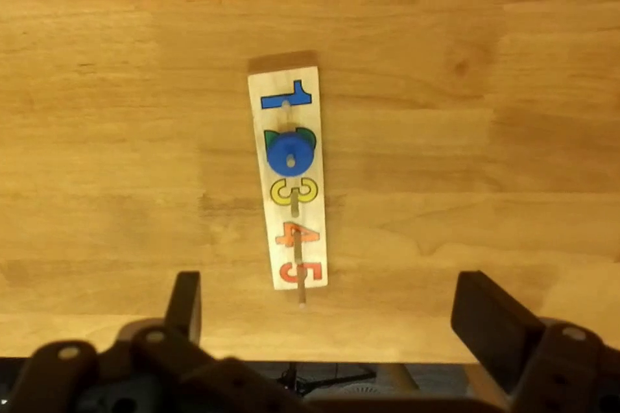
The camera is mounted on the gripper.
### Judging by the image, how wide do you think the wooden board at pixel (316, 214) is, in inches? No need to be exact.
About 2 in

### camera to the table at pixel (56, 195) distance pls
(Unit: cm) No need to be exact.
About 44 cm

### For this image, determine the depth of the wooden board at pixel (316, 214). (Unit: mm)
About 433 mm

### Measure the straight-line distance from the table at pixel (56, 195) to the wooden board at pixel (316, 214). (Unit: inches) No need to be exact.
About 9 in

